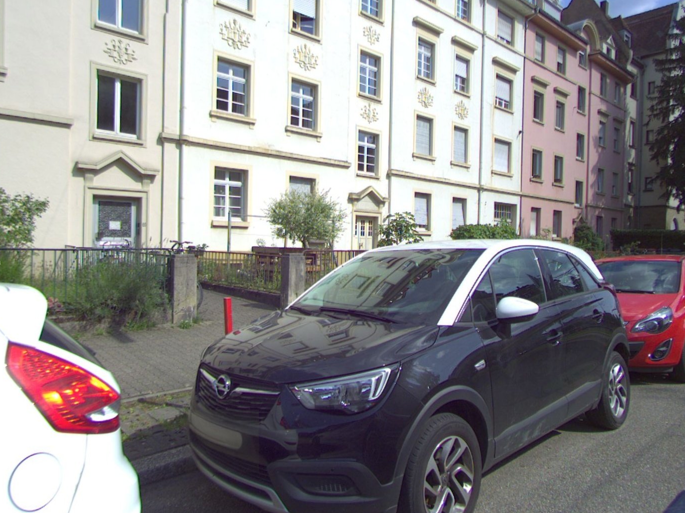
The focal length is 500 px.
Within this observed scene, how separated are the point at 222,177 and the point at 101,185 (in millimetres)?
3961

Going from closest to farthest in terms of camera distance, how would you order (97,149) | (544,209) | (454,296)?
(454,296)
(97,149)
(544,209)

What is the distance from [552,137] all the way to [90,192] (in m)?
26.6

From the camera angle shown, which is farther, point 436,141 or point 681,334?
point 436,141

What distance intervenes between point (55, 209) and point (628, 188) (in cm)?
4014

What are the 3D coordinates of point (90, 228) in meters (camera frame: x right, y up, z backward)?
(-6.46, 0.69, -12.20)

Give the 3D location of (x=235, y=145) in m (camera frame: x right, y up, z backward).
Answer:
(-3.29, 3.28, -14.95)

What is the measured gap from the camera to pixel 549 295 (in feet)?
15.0

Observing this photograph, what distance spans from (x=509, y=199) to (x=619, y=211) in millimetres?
16156

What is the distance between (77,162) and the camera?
1173 centimetres

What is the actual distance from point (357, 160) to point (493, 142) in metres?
8.23

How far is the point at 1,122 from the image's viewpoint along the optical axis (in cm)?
1064

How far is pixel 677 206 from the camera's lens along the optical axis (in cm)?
4132

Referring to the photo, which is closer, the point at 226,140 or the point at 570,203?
the point at 226,140

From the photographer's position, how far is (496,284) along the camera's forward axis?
3315 millimetres

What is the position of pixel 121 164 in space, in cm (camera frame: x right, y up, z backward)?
(-588, 234, -1270)

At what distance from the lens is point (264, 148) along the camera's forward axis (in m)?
15.7

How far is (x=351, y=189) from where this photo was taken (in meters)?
18.8

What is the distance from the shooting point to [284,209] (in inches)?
476

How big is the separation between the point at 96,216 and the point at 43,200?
4.58ft

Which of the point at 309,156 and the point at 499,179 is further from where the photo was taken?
the point at 499,179

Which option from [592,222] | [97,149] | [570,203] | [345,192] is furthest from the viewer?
[592,222]

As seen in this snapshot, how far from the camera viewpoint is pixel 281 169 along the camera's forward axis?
53.5 feet
